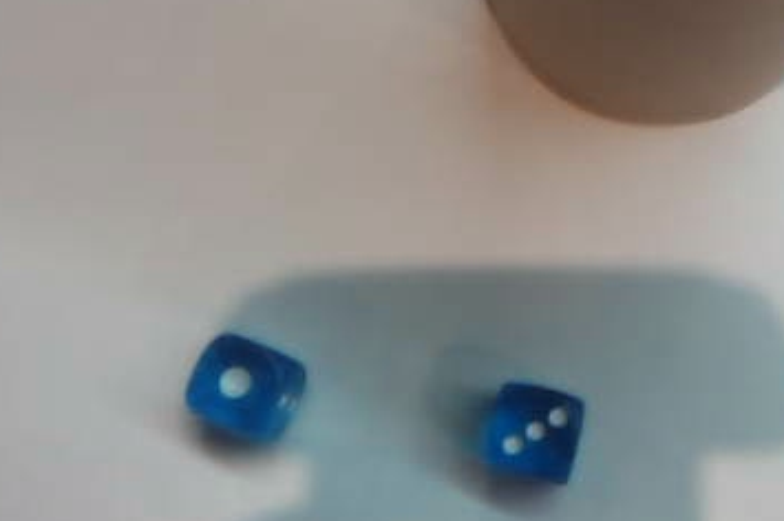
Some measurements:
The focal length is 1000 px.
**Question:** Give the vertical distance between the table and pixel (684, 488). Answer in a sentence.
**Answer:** It's 0.0 centimeters up.

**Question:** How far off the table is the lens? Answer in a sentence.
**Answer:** It's 14.2 centimeters up.

